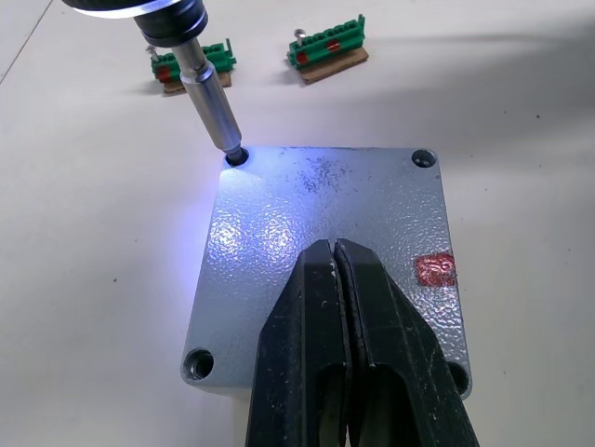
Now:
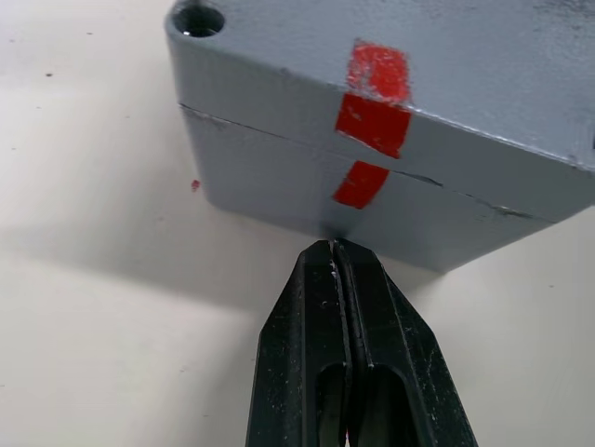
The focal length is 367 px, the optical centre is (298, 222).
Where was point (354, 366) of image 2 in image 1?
on the gripper
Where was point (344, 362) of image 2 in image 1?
on the gripper
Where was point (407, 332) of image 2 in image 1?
on the gripper
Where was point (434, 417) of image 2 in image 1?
on the gripper
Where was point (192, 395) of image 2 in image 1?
out of view
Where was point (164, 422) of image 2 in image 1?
out of view
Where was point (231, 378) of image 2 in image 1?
out of view
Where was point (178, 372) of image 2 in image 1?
out of view
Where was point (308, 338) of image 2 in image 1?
on the gripper
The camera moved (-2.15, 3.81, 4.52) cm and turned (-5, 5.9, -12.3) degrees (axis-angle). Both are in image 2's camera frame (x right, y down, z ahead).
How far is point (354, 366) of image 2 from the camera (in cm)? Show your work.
In image 1: it moves with the camera, so can't triangulate
Estimated depth ≈ 6.0 cm
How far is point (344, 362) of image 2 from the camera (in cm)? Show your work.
In image 1: it moves with the camera, so can't triangulate
Estimated depth ≈ 5.8 cm
